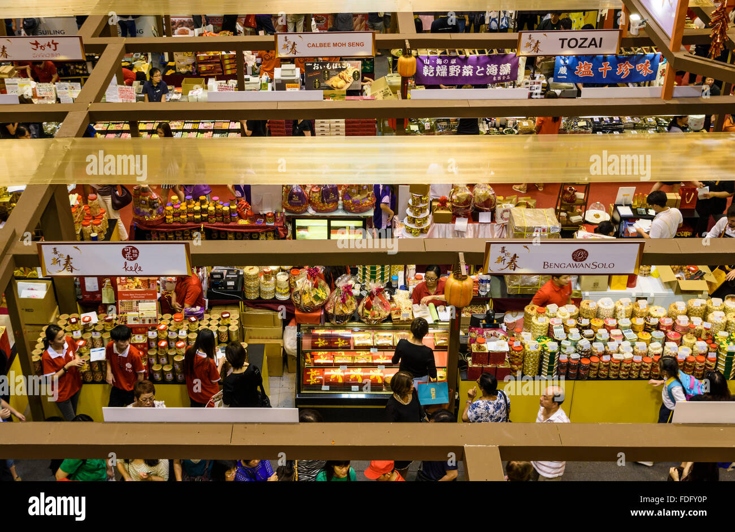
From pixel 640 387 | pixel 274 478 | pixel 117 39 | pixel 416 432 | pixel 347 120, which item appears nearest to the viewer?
pixel 416 432

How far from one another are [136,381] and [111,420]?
359 centimetres

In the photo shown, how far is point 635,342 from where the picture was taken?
7871 millimetres

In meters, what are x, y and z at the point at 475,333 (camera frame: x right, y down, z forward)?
(1.18, 0.75, 8.02)

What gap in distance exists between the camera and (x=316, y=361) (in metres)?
8.10

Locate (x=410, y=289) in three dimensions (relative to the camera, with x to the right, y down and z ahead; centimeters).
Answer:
(54, 30, 920)

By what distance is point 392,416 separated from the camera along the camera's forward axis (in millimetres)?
6840

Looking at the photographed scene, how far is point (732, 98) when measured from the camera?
8.23m

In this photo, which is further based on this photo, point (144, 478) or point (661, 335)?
point (661, 335)

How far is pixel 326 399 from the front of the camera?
7883 mm

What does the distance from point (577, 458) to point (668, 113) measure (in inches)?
215

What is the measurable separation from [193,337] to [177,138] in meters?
2.12

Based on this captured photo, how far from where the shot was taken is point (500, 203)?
1038 cm

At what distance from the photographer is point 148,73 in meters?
15.0

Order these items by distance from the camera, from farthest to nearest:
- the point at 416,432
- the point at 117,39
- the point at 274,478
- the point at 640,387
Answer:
1. the point at 117,39
2. the point at 640,387
3. the point at 274,478
4. the point at 416,432

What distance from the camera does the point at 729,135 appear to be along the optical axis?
7391mm

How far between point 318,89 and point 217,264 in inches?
297

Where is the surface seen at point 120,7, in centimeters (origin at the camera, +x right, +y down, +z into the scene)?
(-345, -362, 1020)

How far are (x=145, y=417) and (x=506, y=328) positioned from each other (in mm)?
5380

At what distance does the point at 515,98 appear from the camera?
8578mm

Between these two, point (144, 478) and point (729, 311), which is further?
point (729, 311)

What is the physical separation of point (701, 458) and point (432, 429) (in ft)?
4.79

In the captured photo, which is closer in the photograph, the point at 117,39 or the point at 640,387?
the point at 640,387
